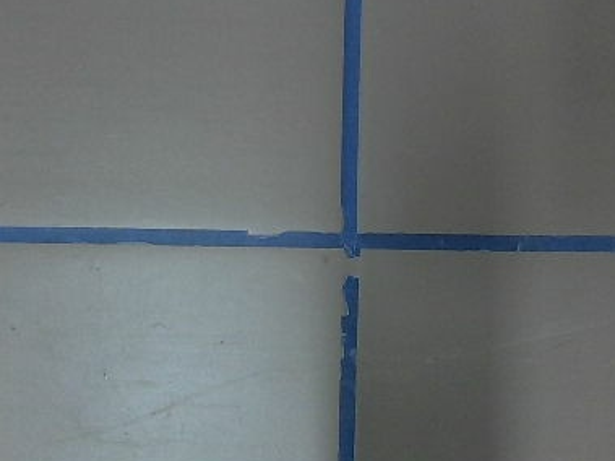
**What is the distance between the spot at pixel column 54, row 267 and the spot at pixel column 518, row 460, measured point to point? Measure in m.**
~0.311 metres

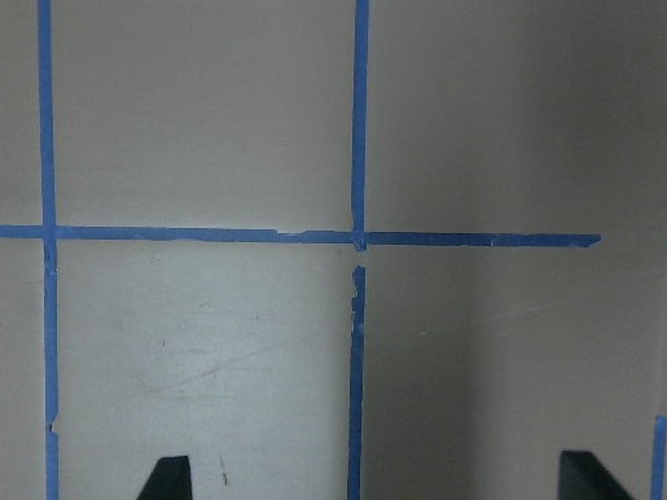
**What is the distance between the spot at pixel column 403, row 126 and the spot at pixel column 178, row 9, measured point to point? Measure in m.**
~0.190 metres

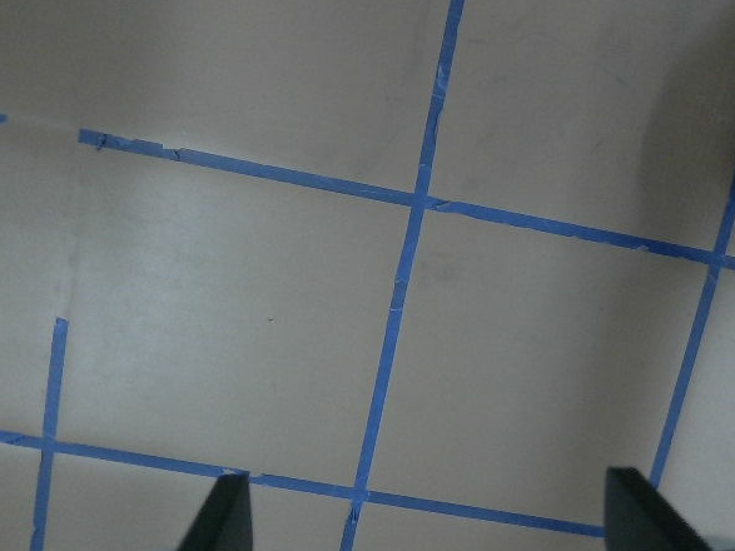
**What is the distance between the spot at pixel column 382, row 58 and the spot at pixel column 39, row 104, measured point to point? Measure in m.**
~0.245 metres

